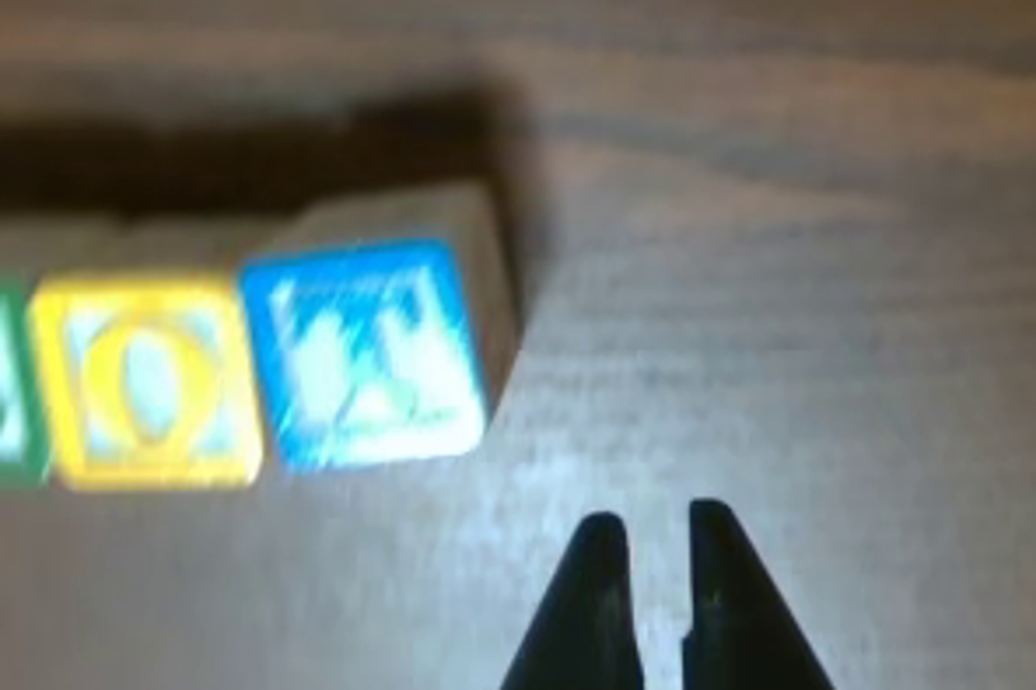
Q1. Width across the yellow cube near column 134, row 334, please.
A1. 1.2 inches.

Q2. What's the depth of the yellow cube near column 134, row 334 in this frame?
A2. 6.1 inches.

